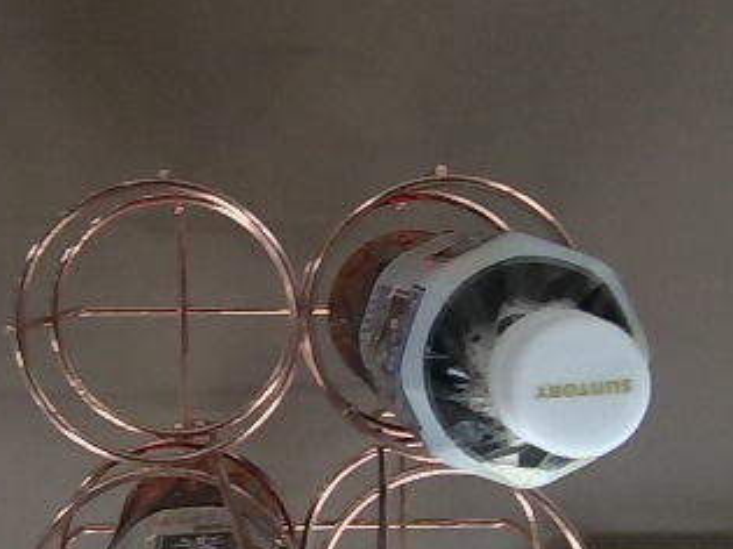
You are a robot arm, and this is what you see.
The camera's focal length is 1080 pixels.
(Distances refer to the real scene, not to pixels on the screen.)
As the crow flies, the point at (x=731, y=224) to the point at (x=517, y=398) is 11 in.
As the crow flies, the point at (x=729, y=287) to the point at (x=266, y=115) is 8 in.
As the crow flies, the point at (x=447, y=61) to the point at (x=657, y=533) is 9 in.
In camera coordinates, the point at (x=657, y=533) has a depth of 20 in.
Of the point at (x=119, y=440) and the point at (x=517, y=398), the one in front from the camera's view is the point at (x=517, y=398).
From the lens, the point at (x=731, y=224) is about 19 in away.
From the viewpoint of this photo, the point at (x=729, y=287) is 19 in away.
Seen from the camera, the point at (x=266, y=115) lies at a depth of 18 in.
